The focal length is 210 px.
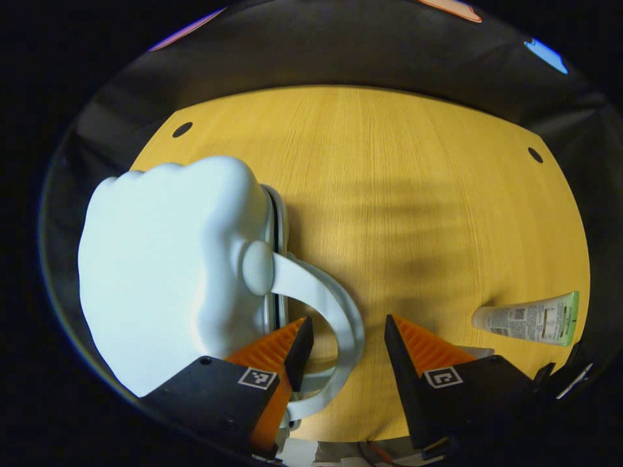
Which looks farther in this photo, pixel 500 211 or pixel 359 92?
pixel 359 92

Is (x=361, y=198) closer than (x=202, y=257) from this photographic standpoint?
No

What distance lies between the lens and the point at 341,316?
0.435 ft

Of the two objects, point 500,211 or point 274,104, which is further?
point 274,104

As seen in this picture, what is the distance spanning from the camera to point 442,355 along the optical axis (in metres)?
0.071

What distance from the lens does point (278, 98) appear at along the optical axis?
14.59 inches

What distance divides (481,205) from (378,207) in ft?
0.557

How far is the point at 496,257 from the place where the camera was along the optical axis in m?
0.201

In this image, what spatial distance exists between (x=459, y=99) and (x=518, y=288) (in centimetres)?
50.3

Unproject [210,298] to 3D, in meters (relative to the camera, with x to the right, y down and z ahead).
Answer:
(-0.057, 0.039, 0.100)

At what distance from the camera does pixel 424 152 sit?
0.274 meters

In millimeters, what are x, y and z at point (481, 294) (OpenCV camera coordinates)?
(212, 91, 188)

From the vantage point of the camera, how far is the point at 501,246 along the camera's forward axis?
207mm

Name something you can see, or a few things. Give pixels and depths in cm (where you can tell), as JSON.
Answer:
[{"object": "wooden table", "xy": [420, 195], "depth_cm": 24.5}, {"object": "pale blue cloud-shaped suitcase", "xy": [167, 259]}]

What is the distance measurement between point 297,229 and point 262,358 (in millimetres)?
176

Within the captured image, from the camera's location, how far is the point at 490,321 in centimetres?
13.1

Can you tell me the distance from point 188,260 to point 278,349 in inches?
2.93

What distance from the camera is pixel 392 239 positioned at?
0.229 metres
